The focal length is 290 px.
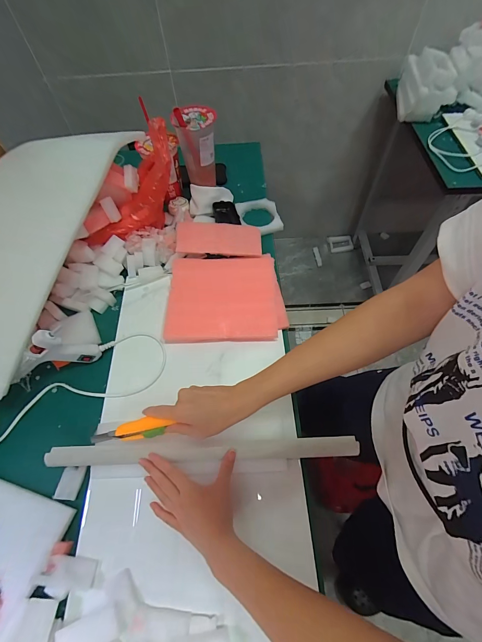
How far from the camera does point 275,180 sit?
1211 mm

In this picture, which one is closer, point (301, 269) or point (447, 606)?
point (447, 606)

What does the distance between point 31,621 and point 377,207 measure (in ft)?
5.332

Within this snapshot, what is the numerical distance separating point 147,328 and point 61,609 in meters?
0.379

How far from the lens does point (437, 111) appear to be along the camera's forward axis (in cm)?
83.5

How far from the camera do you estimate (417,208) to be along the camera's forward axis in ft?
4.433

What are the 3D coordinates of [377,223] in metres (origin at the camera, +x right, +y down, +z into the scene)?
(0.686, -0.490, 1.463)

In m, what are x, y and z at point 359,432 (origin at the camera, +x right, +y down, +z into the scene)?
(0.256, 0.241, 0.630)

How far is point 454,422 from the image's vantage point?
24.4 centimetres

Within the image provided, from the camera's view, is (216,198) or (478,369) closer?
(478,369)

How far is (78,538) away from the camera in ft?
1.243

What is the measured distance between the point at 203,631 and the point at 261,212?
0.705 metres

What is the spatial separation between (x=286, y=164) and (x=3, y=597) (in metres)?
1.298

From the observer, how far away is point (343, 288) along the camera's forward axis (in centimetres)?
146.0

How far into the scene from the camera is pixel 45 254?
0.631 meters

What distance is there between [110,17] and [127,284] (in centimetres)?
88.0

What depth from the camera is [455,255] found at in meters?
0.232

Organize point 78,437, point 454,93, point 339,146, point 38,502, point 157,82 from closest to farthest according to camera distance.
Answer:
point 38,502
point 78,437
point 454,93
point 157,82
point 339,146

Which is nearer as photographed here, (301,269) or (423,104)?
(423,104)

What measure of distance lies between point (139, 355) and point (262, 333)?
215 millimetres

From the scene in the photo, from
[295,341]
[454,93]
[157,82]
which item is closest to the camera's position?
[454,93]

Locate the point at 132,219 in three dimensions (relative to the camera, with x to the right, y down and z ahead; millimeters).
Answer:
(-212, -198, 570)

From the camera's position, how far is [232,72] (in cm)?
95.7
